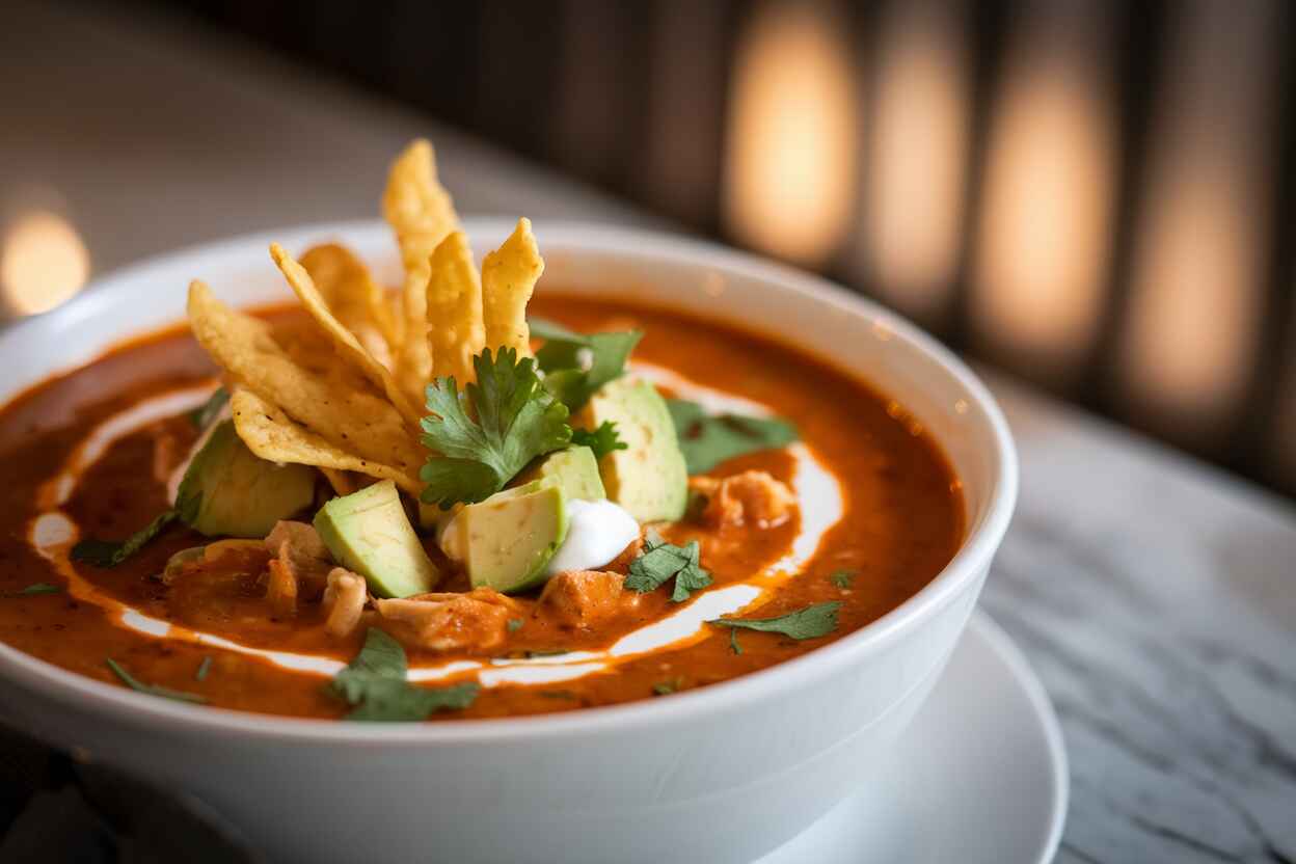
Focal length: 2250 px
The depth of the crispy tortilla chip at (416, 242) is 0.41 metres.
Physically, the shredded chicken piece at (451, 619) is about 0.02 metres in length.
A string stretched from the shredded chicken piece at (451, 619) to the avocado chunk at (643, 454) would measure 0.06 metres.
